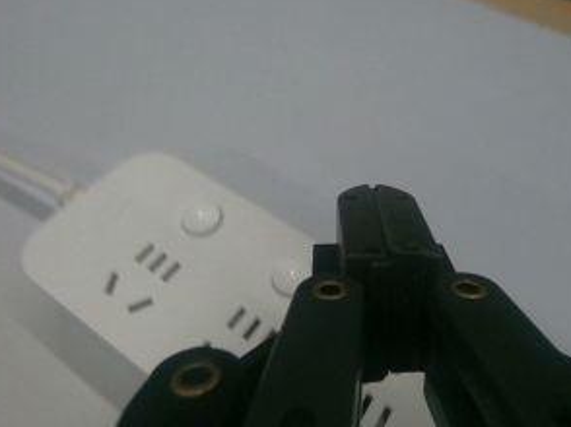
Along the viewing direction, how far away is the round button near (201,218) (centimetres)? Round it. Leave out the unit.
16

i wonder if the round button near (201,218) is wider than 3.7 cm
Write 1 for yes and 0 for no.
0

